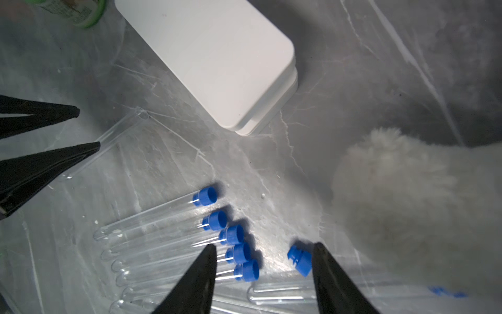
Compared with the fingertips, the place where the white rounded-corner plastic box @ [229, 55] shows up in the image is higher.
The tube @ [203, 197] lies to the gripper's left.
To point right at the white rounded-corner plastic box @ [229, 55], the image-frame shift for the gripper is up.
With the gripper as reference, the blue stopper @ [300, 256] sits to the right.
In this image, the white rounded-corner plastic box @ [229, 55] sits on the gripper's left.
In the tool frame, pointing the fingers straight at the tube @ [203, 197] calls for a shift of 5.3 centimetres left and 2.0 centimetres down.
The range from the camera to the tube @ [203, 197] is 16.4 centimetres.
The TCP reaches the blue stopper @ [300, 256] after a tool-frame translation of 3.3 centimetres right, 4.6 centimetres down and 3.1 centimetres forward.
